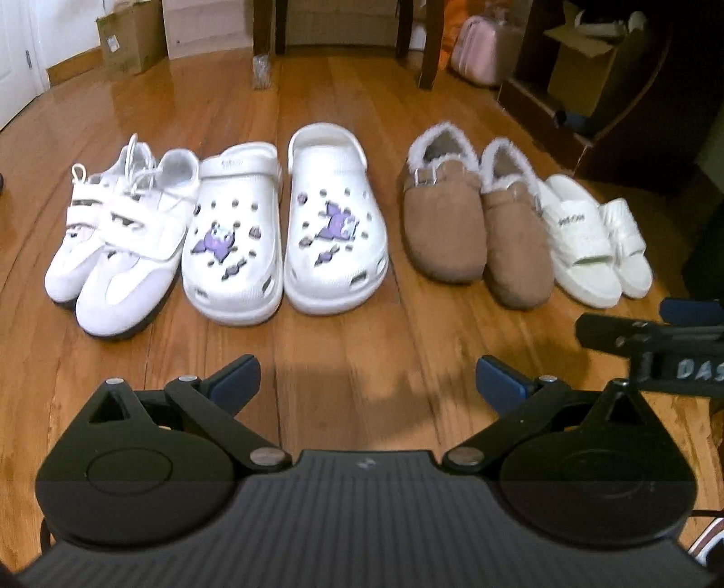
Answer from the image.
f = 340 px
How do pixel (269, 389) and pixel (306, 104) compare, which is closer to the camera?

Pixel (269, 389).

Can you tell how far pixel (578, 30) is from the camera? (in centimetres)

53.2 cm.

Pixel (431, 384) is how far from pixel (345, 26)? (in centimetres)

114.5 cm.

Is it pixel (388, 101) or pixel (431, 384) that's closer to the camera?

Pixel (431, 384).

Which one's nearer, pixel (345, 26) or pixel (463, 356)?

Pixel (463, 356).

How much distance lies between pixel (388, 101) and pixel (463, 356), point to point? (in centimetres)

62.6 cm.

